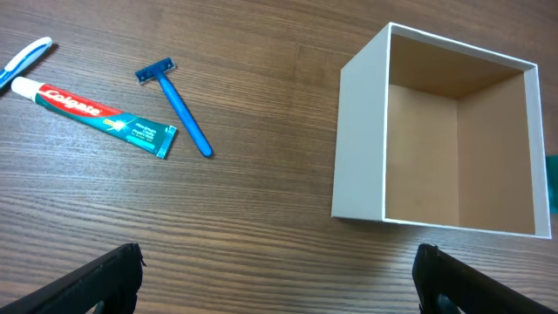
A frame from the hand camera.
(1) Retreating from the blue razor at pixel (153, 72): gripper down or up in the image?
Solution: down
(2) So in this shot, is the toothbrush at pixel (28, 56) right or left of the toothpaste tube at pixel (146, 133)?
Solution: left
(3) Would moving the gripper left take it toward the blue razor at pixel (153, 72)? Answer yes or no.
Solution: yes
